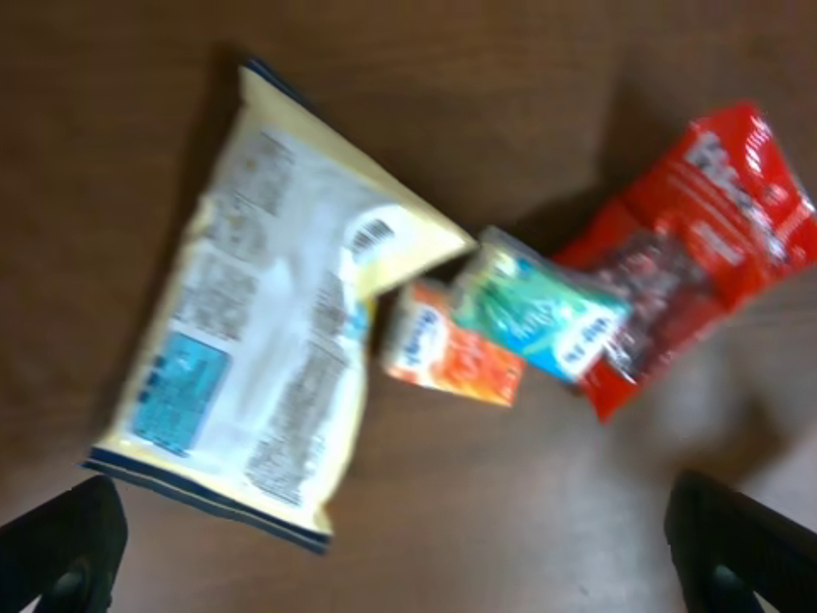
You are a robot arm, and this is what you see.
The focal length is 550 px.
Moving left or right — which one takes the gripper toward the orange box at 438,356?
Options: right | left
right
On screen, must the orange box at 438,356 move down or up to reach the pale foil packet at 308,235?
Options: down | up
up
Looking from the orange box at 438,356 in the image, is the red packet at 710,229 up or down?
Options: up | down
up
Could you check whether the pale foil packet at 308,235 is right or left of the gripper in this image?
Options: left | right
left
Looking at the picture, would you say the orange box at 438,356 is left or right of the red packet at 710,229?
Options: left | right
left
